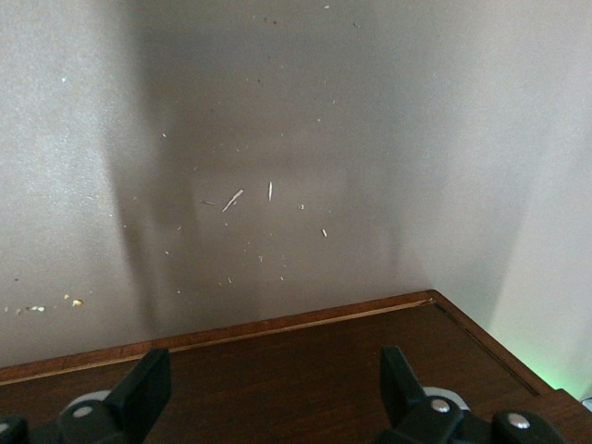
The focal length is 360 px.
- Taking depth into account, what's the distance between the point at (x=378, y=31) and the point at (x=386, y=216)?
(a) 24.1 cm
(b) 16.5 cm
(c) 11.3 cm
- c
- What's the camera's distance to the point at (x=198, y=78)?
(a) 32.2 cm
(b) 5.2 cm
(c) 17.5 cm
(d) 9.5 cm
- c
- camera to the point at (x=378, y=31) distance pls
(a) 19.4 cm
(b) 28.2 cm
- a
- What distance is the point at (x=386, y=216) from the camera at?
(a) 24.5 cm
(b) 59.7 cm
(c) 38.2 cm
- a
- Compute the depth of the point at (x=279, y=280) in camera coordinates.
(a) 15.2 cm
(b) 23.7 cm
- b
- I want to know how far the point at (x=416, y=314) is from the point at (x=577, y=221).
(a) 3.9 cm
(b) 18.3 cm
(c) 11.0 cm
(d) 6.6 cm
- b
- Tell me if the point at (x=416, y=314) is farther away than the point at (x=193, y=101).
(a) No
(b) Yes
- b
